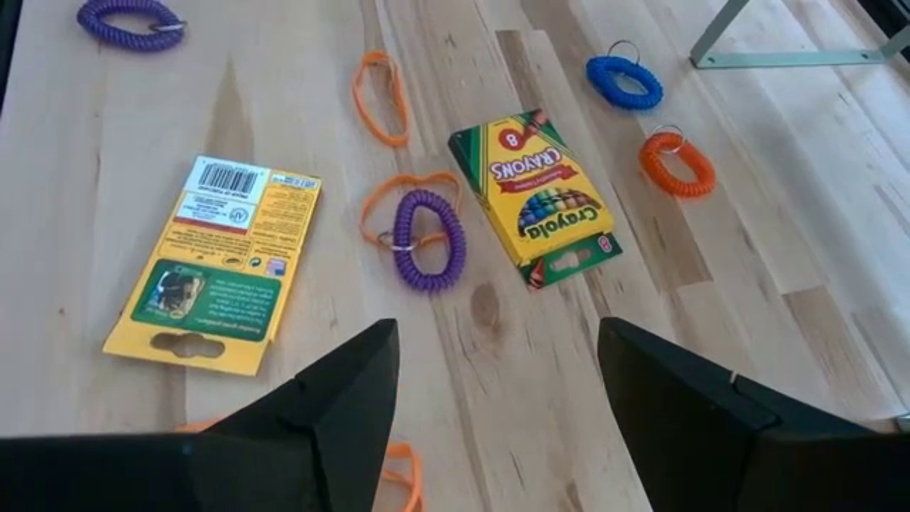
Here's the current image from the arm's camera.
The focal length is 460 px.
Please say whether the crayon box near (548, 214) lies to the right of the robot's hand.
Yes
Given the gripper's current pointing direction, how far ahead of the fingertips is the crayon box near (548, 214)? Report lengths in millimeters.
The crayon box near (548, 214): 177 mm.
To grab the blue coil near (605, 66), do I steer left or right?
From what I can see, right.
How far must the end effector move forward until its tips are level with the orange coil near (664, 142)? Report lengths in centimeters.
24.1 cm.
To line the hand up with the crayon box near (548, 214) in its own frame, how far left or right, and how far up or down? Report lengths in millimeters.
The alignment correction needed for the crayon box near (548, 214) in the end effector's frame is 39 mm to the right and 22 mm down.
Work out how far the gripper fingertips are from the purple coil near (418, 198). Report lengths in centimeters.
The fingertips are 16.6 cm from the purple coil near (418, 198).
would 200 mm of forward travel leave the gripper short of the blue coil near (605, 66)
Yes
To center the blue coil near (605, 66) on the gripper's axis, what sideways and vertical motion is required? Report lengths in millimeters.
To center the blue coil near (605, 66) on the tool axis, the gripper moves 96 mm to the right and 66 mm up.
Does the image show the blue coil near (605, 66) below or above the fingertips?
In the image, the blue coil near (605, 66) is above the fingertips.
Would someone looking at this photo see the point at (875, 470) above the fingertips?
No.
